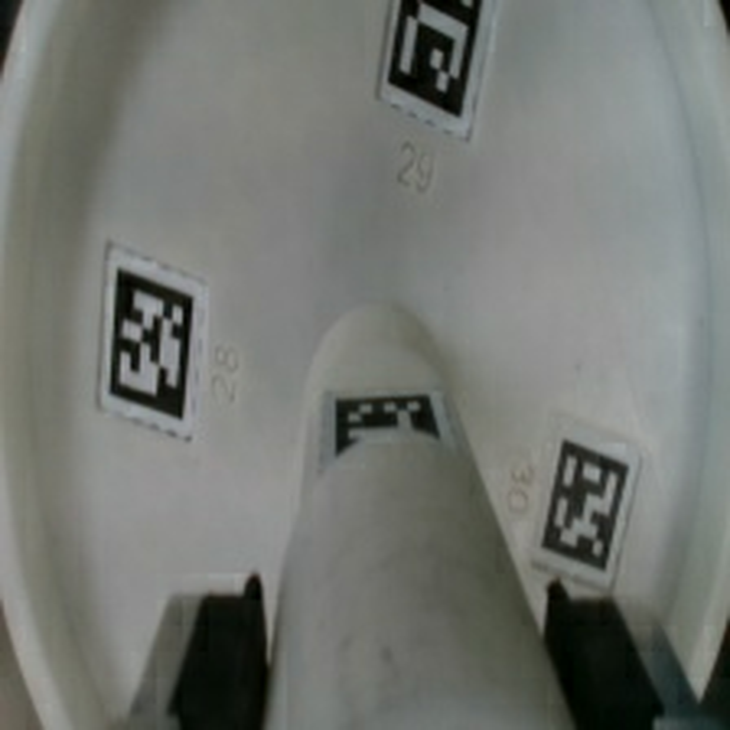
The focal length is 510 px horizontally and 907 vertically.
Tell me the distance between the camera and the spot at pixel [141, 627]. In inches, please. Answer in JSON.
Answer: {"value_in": 5.8}
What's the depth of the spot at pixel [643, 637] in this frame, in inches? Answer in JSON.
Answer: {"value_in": 3.0}
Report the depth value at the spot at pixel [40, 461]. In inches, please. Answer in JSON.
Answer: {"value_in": 5.4}
